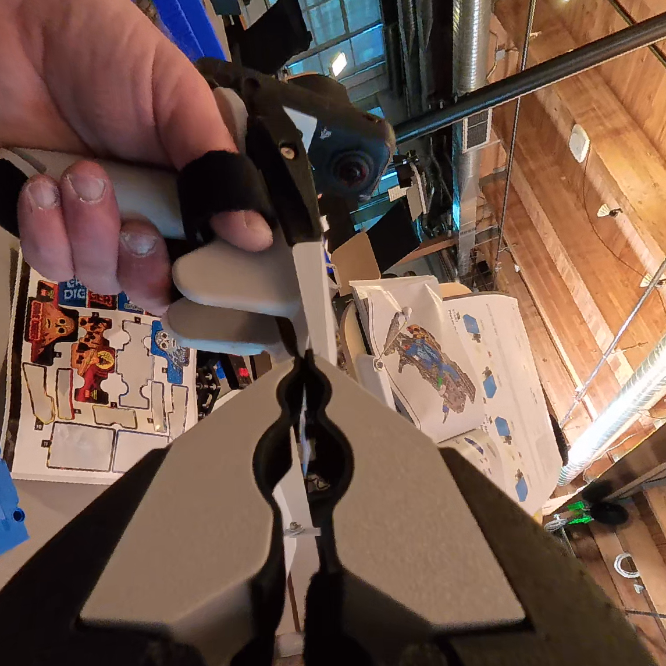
Camera-to-point at (610,65) range? Roughly is fine.

approximately 441 cm

What's the depth to the point at (257,117)? Roughly is fine.

approximately 20 cm

what depth is the point at (430,623) at
Roughly is fine.

approximately 6 cm

how far behind the point at (366,196), depth-wise, is the point at (624,377)? Roughly is fine.

approximately 434 cm

What's the camera's distance to the point at (232,415)? Roughly is fine.

approximately 10 cm

